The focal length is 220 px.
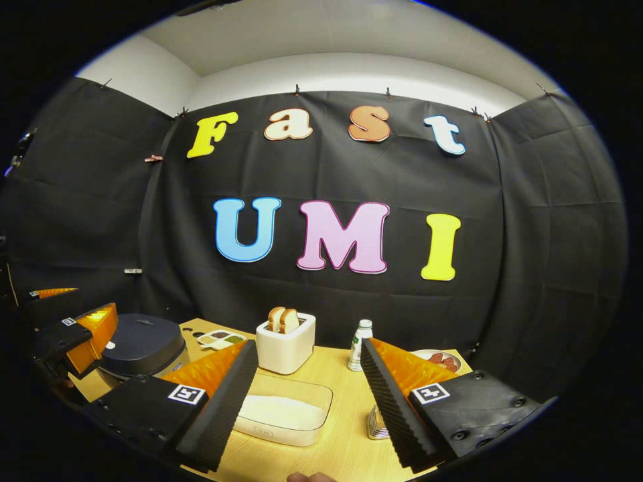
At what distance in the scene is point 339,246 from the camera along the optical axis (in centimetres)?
85.7

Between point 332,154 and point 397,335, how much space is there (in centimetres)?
94.8

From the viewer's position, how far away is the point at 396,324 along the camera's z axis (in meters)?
0.80

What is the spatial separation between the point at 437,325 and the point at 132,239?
1.53 m

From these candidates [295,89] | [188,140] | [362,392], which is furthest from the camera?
[295,89]

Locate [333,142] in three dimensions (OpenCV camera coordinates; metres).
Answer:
(0.063, -0.526, 0.910)

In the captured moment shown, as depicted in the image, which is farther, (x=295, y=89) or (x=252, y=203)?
(x=295, y=89)

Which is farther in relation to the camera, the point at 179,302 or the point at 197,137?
the point at 197,137

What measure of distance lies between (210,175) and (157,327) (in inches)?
32.86

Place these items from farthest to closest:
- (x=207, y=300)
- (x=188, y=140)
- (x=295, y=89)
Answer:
(x=295, y=89) → (x=188, y=140) → (x=207, y=300)

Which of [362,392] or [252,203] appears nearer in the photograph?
[362,392]

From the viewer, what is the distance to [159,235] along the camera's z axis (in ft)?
2.75

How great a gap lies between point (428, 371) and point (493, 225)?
1074mm

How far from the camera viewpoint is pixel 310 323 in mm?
640

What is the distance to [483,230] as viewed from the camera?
79.7 centimetres

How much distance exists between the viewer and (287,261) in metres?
0.86

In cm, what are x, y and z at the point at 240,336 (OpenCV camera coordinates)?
(-30.9, 41.6, 70.7)

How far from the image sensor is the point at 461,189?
0.83 metres

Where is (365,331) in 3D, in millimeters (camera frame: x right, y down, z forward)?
(132, 301, 571)

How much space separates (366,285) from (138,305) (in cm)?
113.0

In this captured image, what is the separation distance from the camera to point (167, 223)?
83.1cm

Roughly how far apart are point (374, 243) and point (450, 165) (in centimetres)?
60.1

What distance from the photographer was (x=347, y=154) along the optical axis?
899 millimetres
